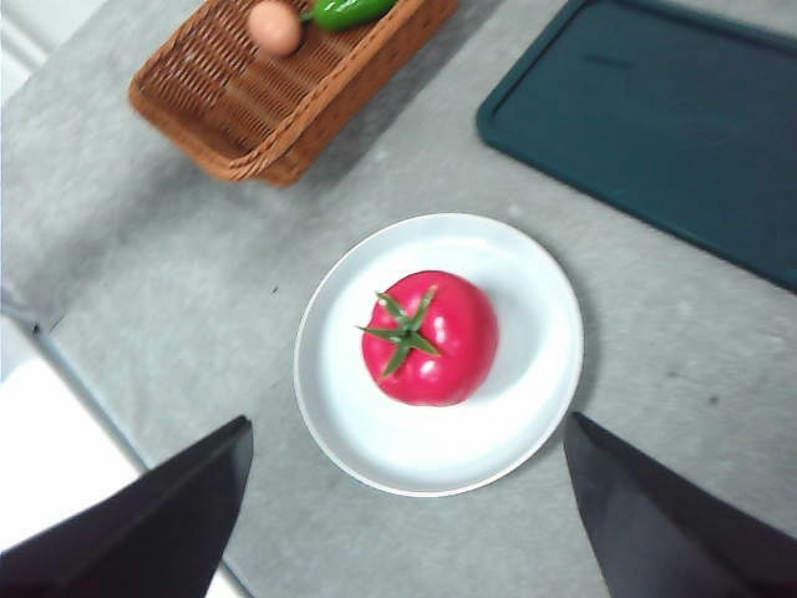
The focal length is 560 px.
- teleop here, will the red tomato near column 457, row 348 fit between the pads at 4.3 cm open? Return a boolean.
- false
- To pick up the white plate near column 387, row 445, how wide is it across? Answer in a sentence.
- The span of the white plate near column 387, row 445 from edge to edge is 18.6 cm.
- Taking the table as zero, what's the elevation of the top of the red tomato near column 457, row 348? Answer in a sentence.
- The top of the red tomato near column 457, row 348 is 6.4 cm above the table.
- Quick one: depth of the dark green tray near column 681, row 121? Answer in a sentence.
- The distance from the camera to the dark green tray near column 681, row 121 is 37.4 cm.
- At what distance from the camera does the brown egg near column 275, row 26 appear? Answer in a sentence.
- The brown egg near column 275, row 26 appears at a camera distance of 48.7 cm.
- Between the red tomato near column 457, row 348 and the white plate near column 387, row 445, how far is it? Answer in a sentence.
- The 3D distance between the white plate near column 387, row 445 and the red tomato near column 457, row 348 comes to 8.7 cm.
